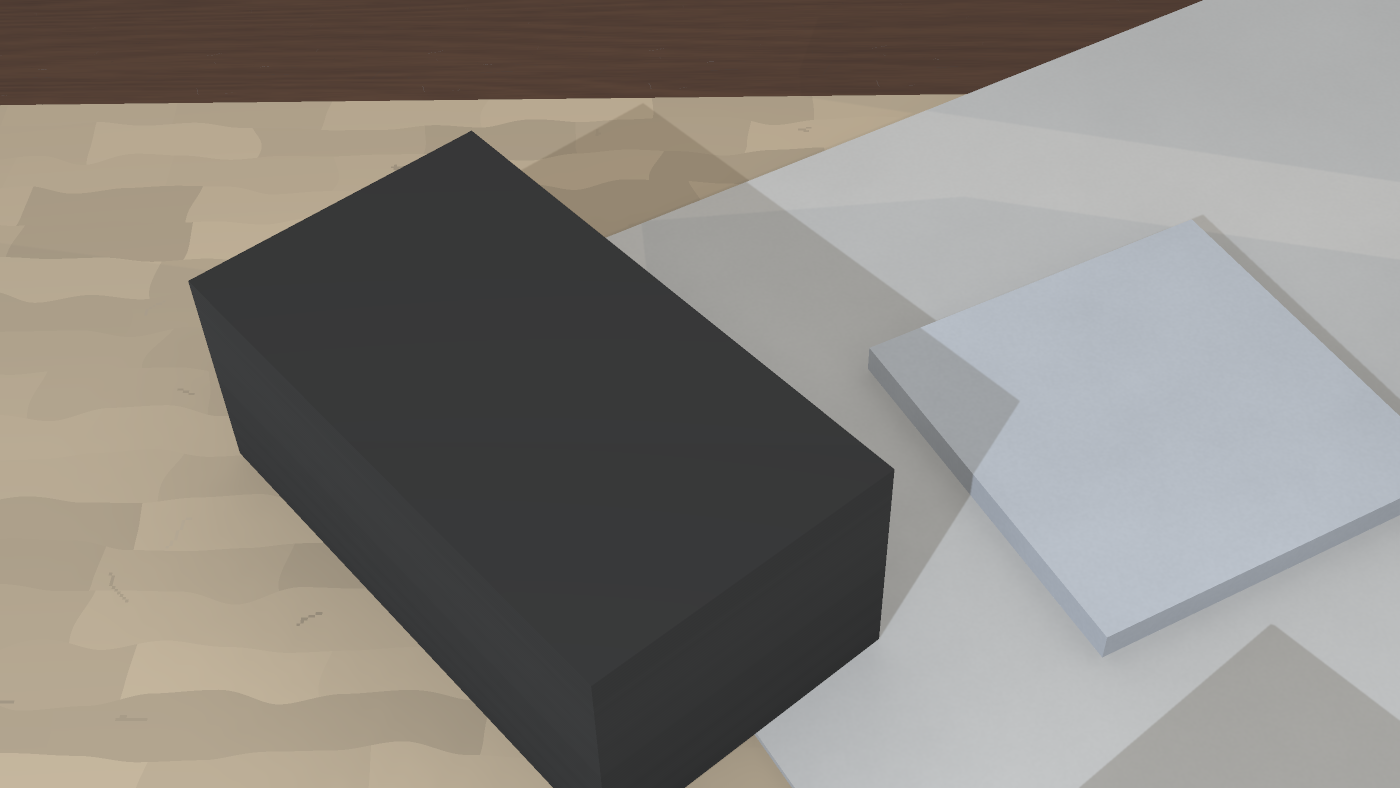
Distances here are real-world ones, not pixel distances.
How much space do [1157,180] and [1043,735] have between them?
0.470ft

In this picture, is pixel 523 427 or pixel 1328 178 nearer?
pixel 523 427

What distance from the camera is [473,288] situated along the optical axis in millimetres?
315

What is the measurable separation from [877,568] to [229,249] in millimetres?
165

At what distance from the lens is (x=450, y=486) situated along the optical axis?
0.29 metres

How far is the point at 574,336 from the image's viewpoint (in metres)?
0.31

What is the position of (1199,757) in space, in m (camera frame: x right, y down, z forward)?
(0.081, 0.059, 0.303)

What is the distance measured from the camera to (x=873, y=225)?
39.0 centimetres

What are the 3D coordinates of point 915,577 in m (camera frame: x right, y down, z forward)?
(0.038, 0.032, 0.328)

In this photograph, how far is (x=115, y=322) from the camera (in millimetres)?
376

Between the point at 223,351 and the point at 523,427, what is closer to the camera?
the point at 523,427

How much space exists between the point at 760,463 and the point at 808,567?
0.057ft

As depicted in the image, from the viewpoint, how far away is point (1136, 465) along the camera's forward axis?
33.7 cm

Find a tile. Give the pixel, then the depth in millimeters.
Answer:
[1149, 431], 343 millimeters

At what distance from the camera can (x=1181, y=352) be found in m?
0.36

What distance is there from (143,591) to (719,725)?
10.8cm

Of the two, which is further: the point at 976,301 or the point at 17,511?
the point at 976,301

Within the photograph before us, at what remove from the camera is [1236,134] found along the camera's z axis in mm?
408
